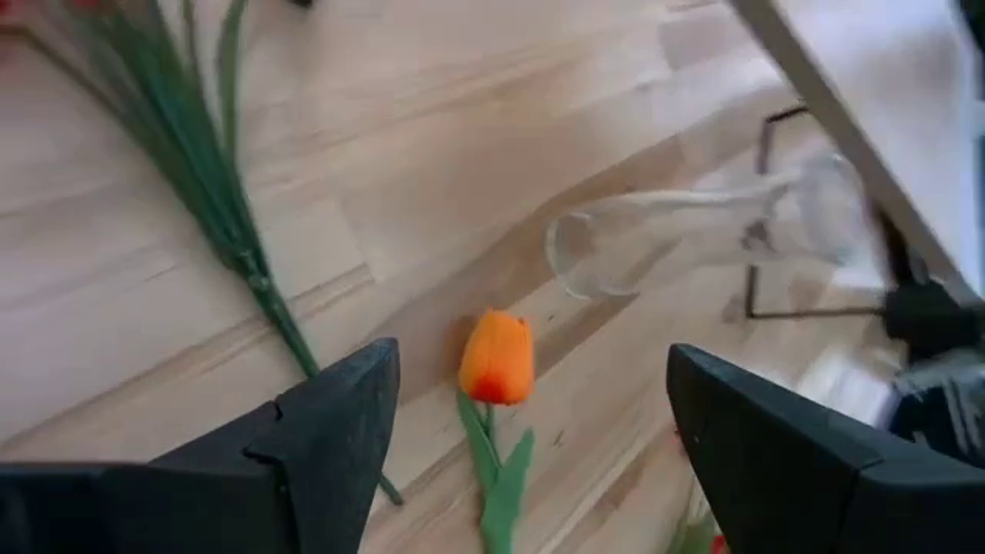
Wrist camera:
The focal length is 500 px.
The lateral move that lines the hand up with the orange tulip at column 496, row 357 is 1.1 centimetres left.
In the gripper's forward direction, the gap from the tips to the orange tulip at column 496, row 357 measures 11.1 centimetres.
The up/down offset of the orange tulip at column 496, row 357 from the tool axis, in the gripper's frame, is 5.8 centimetres down.
